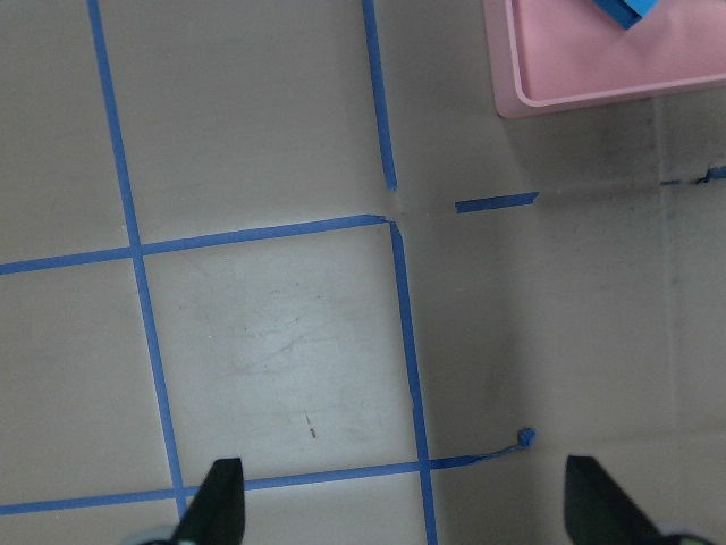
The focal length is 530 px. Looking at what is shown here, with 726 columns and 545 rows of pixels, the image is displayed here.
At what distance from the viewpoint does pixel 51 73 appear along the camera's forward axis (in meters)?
0.470

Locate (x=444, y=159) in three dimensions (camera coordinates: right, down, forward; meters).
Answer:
(0.070, -0.103, 0.470)

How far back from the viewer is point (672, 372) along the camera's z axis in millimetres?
487

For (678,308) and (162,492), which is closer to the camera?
(678,308)

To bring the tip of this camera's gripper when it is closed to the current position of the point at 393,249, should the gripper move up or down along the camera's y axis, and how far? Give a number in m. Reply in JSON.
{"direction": "up", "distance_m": 0.081}

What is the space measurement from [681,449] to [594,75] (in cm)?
35.4

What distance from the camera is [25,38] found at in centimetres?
46.7

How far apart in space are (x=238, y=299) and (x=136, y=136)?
0.173 meters

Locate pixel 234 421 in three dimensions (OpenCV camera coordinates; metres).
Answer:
(-0.126, 0.141, 0.505)

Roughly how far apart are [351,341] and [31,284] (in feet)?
1.003

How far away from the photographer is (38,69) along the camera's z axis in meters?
0.470

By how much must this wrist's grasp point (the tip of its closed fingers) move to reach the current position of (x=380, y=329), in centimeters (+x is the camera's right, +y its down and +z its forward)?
(0.1, -0.6, 33.0)

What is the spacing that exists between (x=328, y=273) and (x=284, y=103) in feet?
0.512

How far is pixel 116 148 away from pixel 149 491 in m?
0.330

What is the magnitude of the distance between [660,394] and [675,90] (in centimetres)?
27.1

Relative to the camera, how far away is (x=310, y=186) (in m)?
0.477

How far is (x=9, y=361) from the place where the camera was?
0.503 metres

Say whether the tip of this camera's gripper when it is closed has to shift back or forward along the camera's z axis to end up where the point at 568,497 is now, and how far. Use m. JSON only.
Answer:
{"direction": "back", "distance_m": 0.018}

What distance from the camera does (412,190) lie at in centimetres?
47.4

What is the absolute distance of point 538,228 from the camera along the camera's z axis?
0.475 meters

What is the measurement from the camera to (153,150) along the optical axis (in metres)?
0.477

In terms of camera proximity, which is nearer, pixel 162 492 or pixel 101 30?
pixel 101 30

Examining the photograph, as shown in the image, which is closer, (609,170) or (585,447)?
(609,170)

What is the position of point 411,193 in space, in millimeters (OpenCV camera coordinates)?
(41, -73, 475)

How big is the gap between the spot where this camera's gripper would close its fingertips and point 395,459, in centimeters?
36.5
